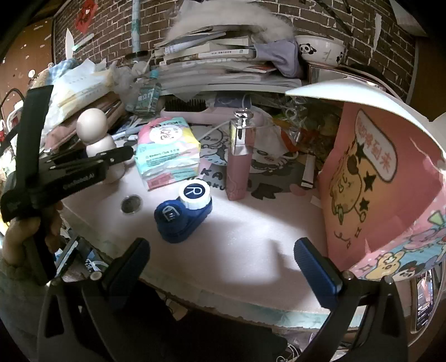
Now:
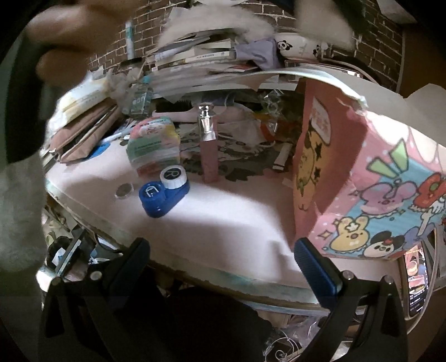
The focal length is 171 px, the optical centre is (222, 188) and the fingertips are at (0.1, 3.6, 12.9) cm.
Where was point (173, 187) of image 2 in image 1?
[195, 207]
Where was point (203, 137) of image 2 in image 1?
[236, 151]
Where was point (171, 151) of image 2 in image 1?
[188, 162]
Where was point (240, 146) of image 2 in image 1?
[262, 156]
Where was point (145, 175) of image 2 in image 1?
[156, 187]
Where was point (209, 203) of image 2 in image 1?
[236, 226]
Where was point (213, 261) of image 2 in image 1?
[244, 295]
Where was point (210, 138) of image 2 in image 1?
[244, 152]
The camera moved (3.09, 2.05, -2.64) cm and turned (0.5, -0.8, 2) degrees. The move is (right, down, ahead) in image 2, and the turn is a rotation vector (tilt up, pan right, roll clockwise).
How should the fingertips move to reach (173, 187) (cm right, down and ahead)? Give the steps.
In image 1: (195, 207)
Lens distortion: small
Without the rotation = (195, 207) rotated by (-0.5, 0.8, -2) degrees = (198, 209)
Parallax in x = 198 - 173 = 25 px
Pixels from centre = 198 - 222 = -24 px
Depth = (focal length · move right - pixels from centre · move ahead) / parallax = (171 · 3.09 - (-24) · (-2.64)) / 25 = (528.39 - 63.36) / 25 = 465.03 / 25 = 18.6 cm
Right of the camera ≈ -5.6 cm
Down from the camera ≈ -0.2 cm
Offset = (right, down, depth) - fingertips = (-5.6, -0.2, 18.6) - (0.1, 3.6, 12.9) = (-5.7, -3.8, 5.7) cm
Between the fingers? no
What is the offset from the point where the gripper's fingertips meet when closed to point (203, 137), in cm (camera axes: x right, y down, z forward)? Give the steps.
In image 1: (236, 151)
Lens distortion: small
Without the rotation = (236, 151) rotated by (-0.5, 0.8, -2) degrees = (237, 152)
Parallax in x = 237 - 203 = 34 px
Pixels from centre = 237 - 222 = 15 px
Depth = (focal length · move right - pixels from centre · move ahead) / parallax = (171 · 3.09 - 15 · (-2.64)) / 34 = (528.39 - (-39.6)) / 34 = 567.99 / 34 = 16.7 cm
Right of the camera ≈ -2.0 cm
Down from the camera ≈ -5.1 cm
Offset = (right, down, depth) - fingertips = (-2.0, -5.1, 16.7) - (0.1, 3.6, 12.9) = (-2.1, -8.7, 3.8) cm
Between the fingers? no
